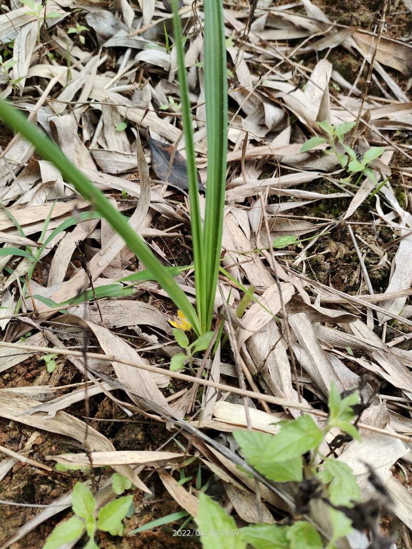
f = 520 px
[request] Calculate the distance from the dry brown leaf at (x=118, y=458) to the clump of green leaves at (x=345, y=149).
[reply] It comes to 47.2 centimetres.
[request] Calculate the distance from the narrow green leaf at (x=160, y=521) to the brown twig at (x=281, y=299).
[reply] It comes to 21.4 centimetres.
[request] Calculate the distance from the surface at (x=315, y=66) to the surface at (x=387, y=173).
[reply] It comes to 24.9 centimetres.
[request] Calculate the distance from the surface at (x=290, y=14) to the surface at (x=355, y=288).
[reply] It comes to 50.8 centimetres.
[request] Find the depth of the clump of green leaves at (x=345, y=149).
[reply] Somewhere near 67.1 centimetres.
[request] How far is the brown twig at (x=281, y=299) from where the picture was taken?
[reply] I'd estimate 47.3 centimetres.
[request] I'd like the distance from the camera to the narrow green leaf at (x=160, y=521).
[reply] It's 41.5 centimetres away.
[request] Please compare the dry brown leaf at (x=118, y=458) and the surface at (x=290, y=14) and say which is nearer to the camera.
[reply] It's the dry brown leaf at (x=118, y=458).
